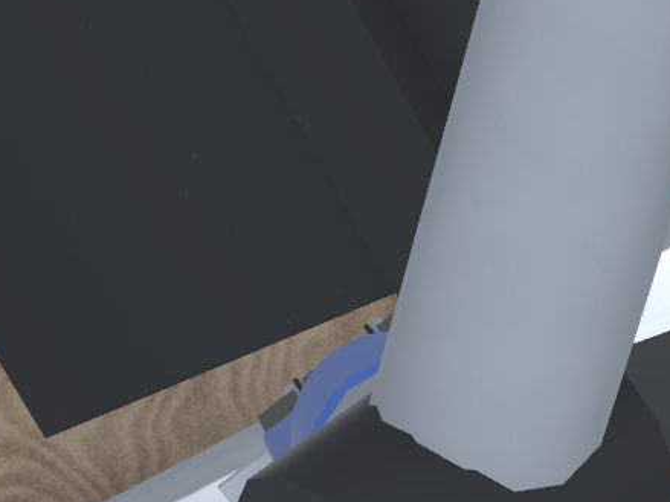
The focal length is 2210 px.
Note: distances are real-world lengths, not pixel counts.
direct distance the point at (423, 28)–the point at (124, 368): 26.8 centimeters
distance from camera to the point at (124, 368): 107.3 centimeters
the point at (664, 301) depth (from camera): 110.8 centimeters
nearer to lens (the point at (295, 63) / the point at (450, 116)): the point at (450, 116)
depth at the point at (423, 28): 89.7 centimeters
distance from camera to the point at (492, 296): 54.2 centimeters
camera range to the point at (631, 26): 51.6 centimeters
